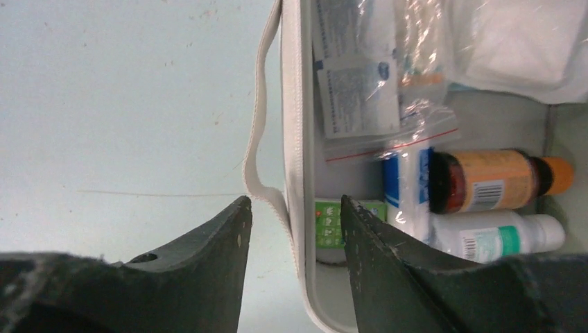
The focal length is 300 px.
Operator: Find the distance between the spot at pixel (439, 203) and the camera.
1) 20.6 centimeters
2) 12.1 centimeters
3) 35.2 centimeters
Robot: 1)
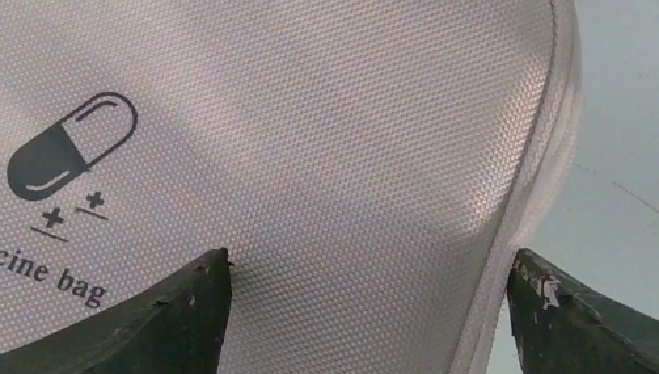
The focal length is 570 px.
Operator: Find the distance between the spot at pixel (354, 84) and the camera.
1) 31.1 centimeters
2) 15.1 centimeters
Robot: 2)
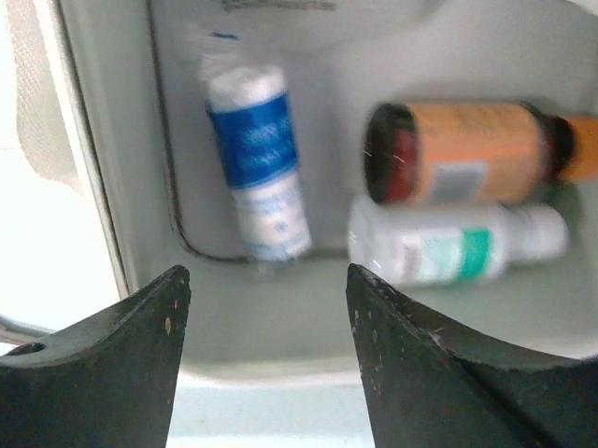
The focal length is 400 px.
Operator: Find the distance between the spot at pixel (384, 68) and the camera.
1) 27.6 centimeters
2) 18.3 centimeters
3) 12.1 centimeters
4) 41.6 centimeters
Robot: 2)
